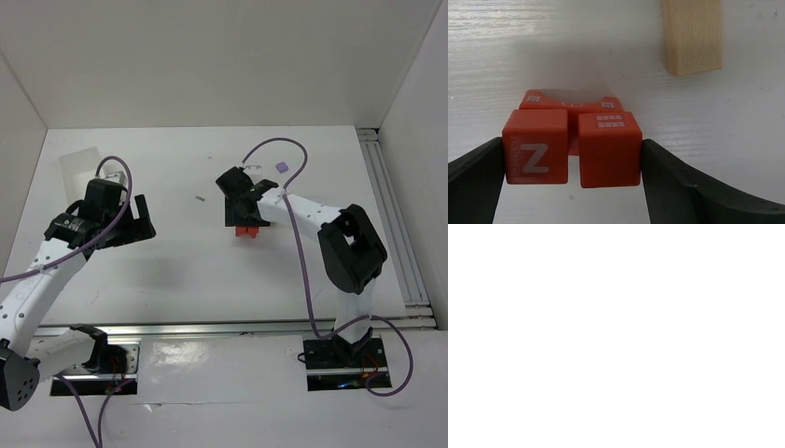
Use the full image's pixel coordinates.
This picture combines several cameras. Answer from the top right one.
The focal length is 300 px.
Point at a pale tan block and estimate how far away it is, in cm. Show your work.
Pixel: (691, 18)
Endpoints: (662, 21), (722, 17)
Span in pixels = sqrt((722 - 662)^2 + (21 - 17)^2) = 60 px
True span ≈ 3.3 cm
Distance = focal length * true span / span in pixels = 300 * 3.3 / 60 = 16.5 cm
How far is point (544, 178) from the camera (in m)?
0.143
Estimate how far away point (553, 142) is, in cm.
13.7
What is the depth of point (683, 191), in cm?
8.5
